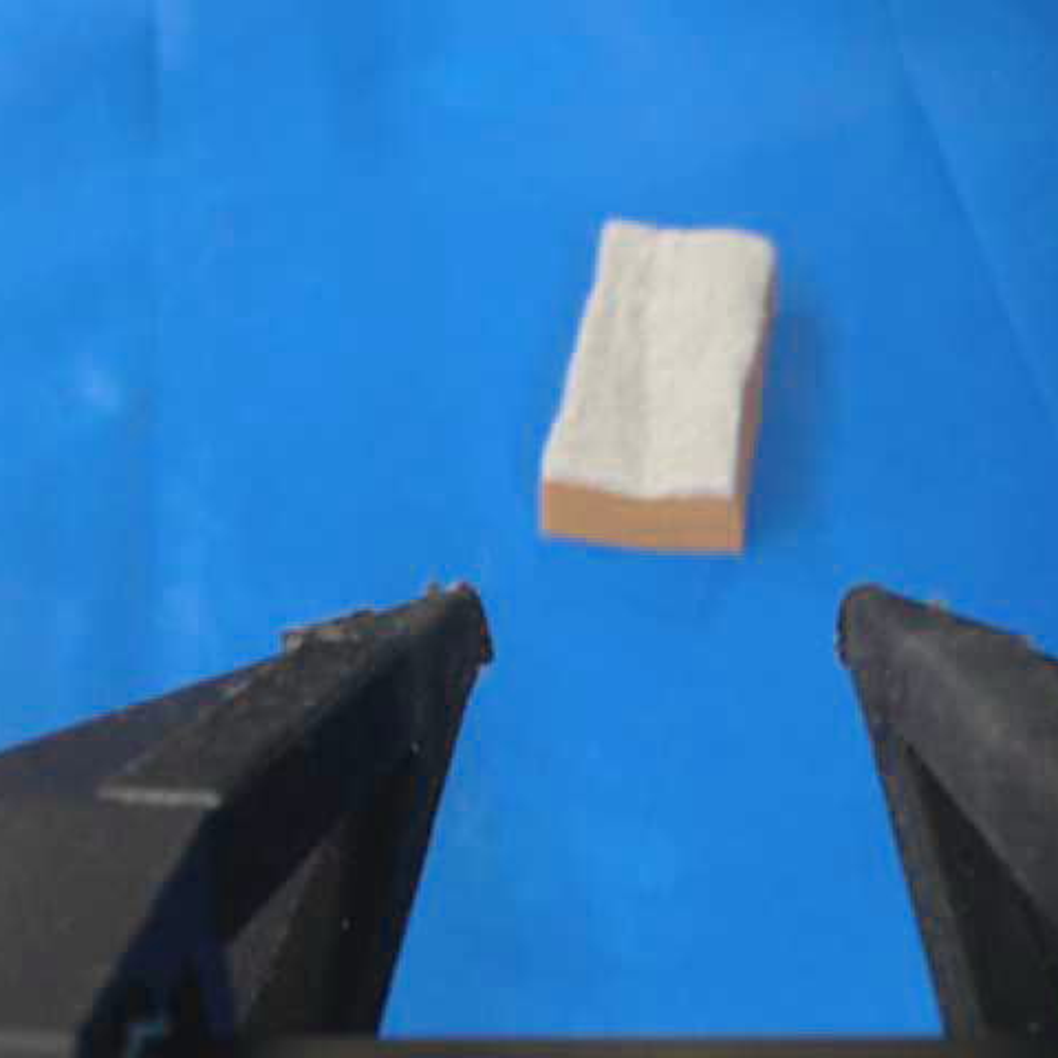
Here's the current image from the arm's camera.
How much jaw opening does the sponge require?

5.8 centimetres

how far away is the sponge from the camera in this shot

41.4 centimetres

